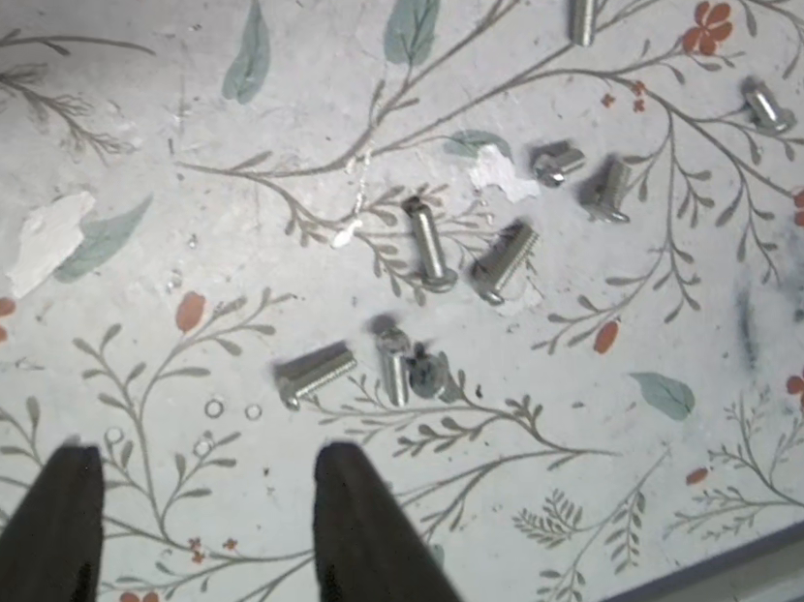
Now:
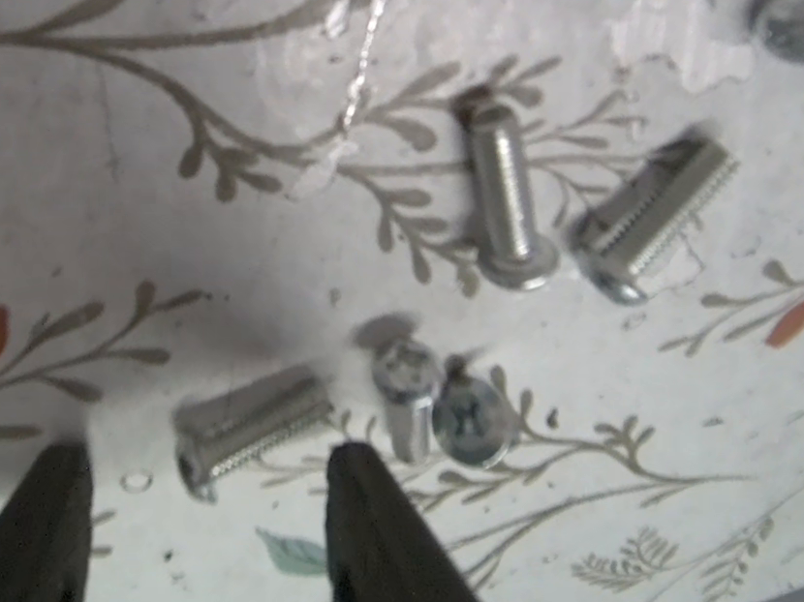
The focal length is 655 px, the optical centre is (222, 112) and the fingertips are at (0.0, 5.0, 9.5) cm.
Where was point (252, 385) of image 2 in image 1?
[315, 352]
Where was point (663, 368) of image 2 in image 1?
[537, 361]
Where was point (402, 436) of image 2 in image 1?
[393, 390]
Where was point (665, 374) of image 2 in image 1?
[539, 366]
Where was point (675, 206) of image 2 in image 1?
[515, 257]
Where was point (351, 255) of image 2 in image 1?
[361, 278]
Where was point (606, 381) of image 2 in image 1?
[506, 368]
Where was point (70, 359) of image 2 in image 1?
[228, 328]
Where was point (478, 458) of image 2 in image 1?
[436, 401]
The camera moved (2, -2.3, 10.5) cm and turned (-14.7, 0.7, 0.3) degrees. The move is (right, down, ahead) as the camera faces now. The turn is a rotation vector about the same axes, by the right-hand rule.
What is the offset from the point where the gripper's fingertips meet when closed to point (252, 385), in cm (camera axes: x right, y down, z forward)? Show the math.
Match in image 1: (315, 352)
Lens distortion: small
Without the rotation = (315, 352) rotated by (14.7, -0.7, -0.3) degrees = (303, 174)
Shift in y = 174 - 385 = -211 px
Pixels from centre = 174 - 112 = 62 px
Depth = (focal length * move down - pixels from centre * move ahead) / shift = (655 * (-2.3) - 62 * 10.5) / (-211) = (-1506.5 - 651) / (-211) = -2157.5 / (-211) = 10.2 cm
Right of the camera: about 0.5 cm
Down from the camera: about 4.0 cm
From the fingertips = (right, down, depth) - fingertips = (0.5, 4.0, 10.2) - (0.0, 5.0, 9.5) = (0.5, -1.0, 0.7) cm
Between the fingers? maybe
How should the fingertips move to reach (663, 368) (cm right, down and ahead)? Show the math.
Match in image 1: (537, 361)
Lens distortion: small
Without the rotation = (537, 361) rotated by (14.7, -0.7, -0.3) degrees = (510, 180)
Shift in y = 180 - 368 = -188 px
Pixels from centre = 180 - 112 = 68 px
Depth = (focal length * move down - pixels from centre * move ahead) / shift = (655 * (-2.3) - 68 * 10.5) / (-188) = (-1506.5 - 714) / (-188) = -2220.5 / (-188) = 11.8 cm
Right of the camera: about 8.0 cm
Down from the camera: about 4.3 cm
From the fingertips = (right, down, depth) - fingertips = (8.0, 4.3, 11.8) - (0.0, 5.0, 9.5) = (8.0, -0.7, 2.3) cm
Between the fingers? no
